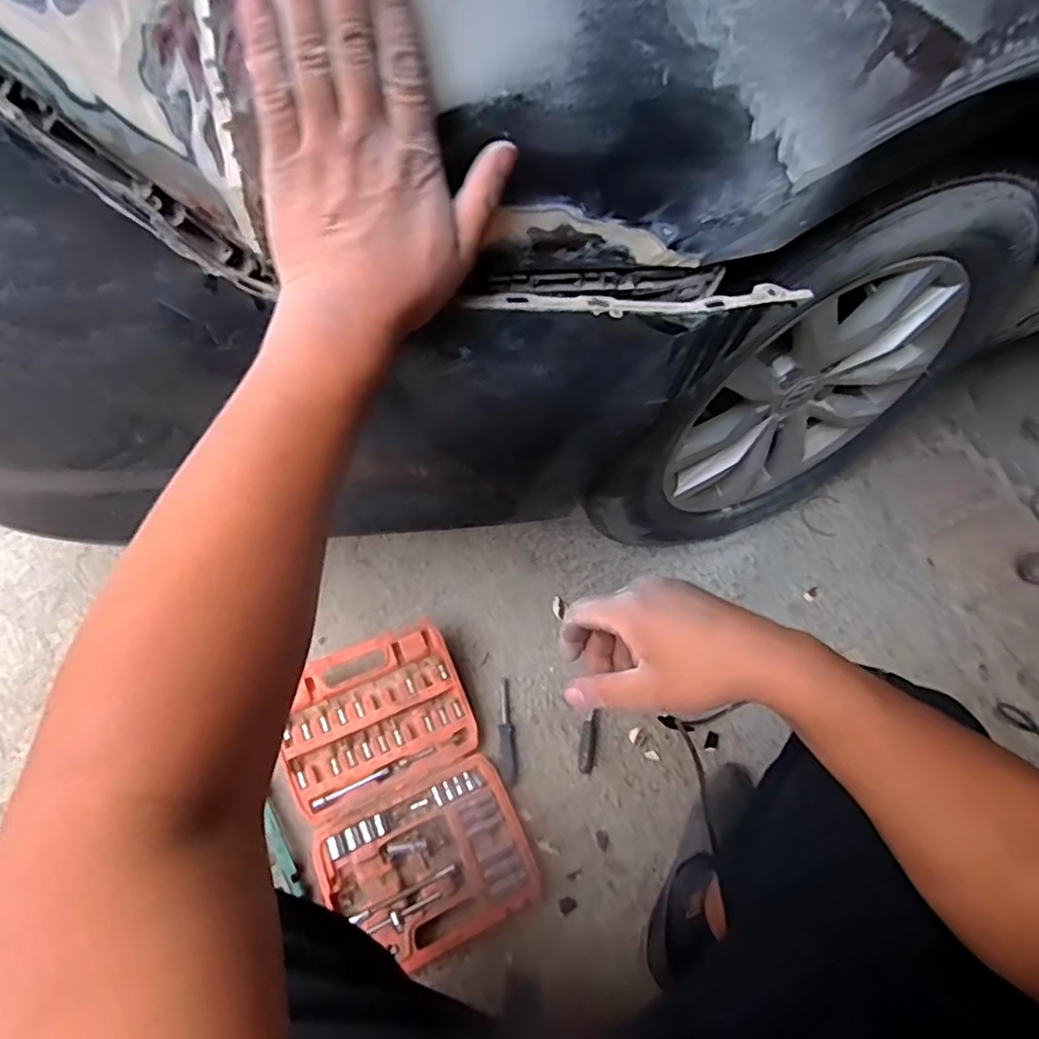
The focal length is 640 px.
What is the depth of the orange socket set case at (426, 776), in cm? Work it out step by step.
Edge pixels: (333, 653), (458, 948)
Physical size across the view: about 41.8 cm
Apparent size = sqrt((458 - 333)^2 + (948 - 653)^2) = 320 px
Depth = focal length * physical size / apparent size = 640 * 41.8 / 320 = 83.6 cm
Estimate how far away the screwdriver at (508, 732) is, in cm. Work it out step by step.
Edge pixels: (505, 678), (509, 786)
Physical size across the view: about 15.7 cm
Apparent size = sqrt((509 - 505)^2 + (786 - 678)^2) = 108 px
Depth = focal length * physical size / apparent size = 640 * 15.7 / 108 = 93.0 cm
